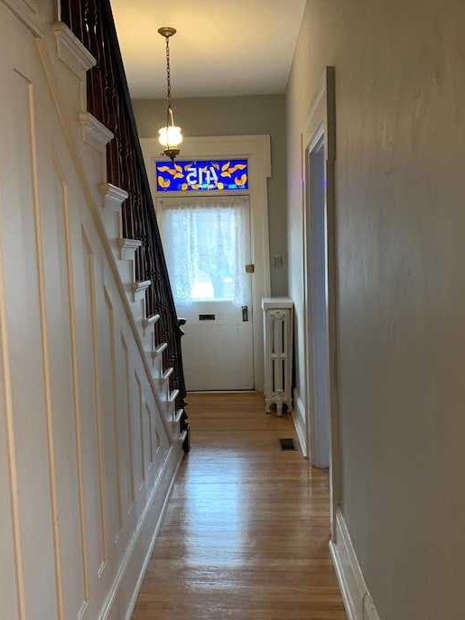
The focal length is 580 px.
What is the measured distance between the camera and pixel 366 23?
1721 millimetres

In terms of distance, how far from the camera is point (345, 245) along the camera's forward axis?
7.10 feet

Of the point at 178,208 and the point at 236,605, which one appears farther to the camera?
the point at 178,208

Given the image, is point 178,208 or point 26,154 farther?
point 178,208

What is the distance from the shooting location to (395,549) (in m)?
1.49

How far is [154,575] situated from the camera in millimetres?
2387

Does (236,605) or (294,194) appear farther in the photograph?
(294,194)

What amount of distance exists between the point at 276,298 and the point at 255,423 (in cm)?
117

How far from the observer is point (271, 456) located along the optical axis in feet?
12.2

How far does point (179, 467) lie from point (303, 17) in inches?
107

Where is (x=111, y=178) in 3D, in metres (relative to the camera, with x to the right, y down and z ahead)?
(-0.46, -0.50, 2.19)

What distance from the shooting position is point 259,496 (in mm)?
3106

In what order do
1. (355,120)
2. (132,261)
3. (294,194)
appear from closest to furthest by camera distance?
(355,120), (132,261), (294,194)

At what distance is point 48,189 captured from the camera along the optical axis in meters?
1.43

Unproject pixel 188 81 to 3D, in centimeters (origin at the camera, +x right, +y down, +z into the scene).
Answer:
(-35, -181, 462)

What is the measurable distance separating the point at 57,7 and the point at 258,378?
4164 mm

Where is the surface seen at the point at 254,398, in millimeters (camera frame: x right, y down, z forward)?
(191, 782, 5152)

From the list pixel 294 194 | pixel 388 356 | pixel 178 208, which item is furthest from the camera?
pixel 178 208

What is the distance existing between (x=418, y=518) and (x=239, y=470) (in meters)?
2.29

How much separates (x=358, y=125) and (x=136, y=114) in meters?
3.69

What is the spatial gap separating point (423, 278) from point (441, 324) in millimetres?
137

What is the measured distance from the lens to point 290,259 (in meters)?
4.92

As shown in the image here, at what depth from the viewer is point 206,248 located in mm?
5281
